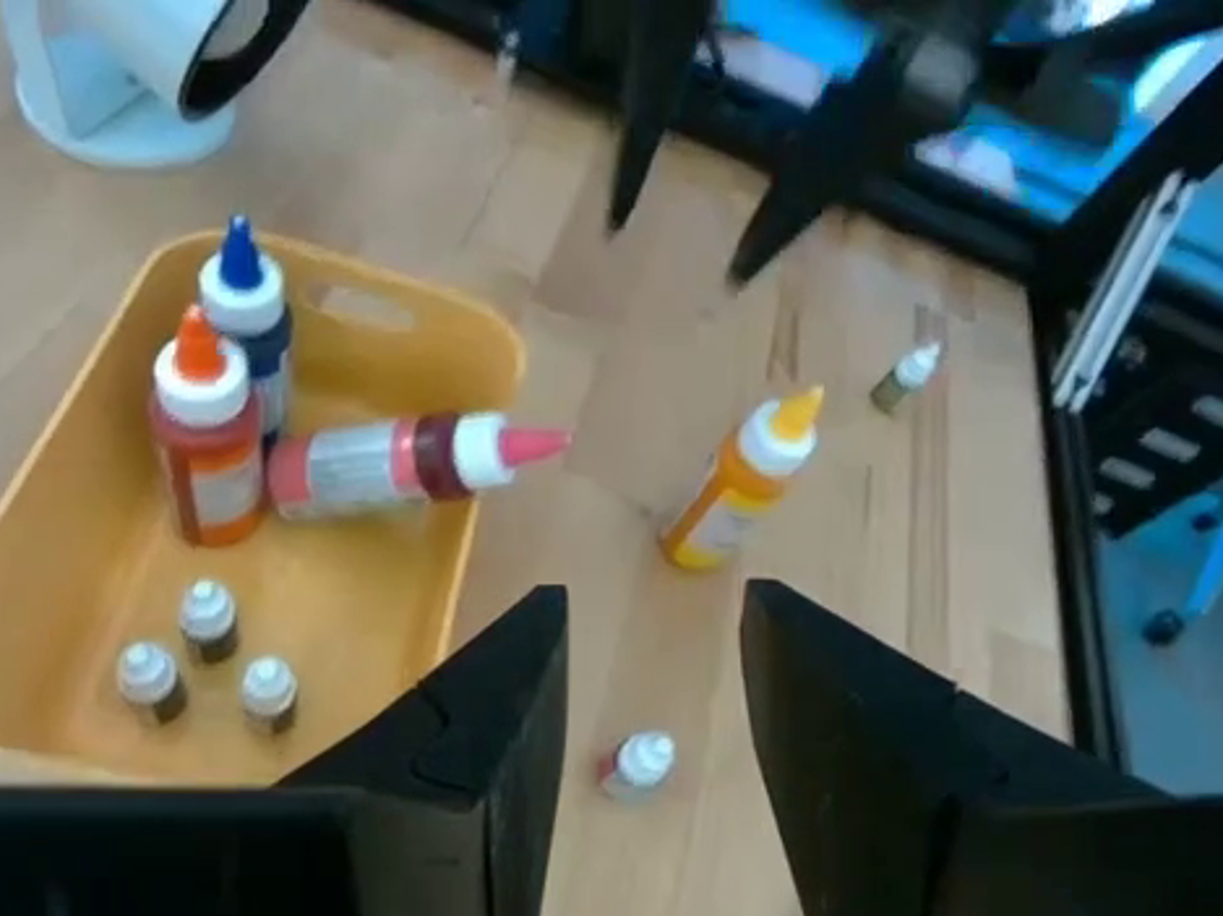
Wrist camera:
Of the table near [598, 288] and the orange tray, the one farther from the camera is the table.
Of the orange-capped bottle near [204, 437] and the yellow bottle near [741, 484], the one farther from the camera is the yellow bottle.
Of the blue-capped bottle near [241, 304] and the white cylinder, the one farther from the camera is the white cylinder.
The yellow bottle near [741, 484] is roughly 32mm across.
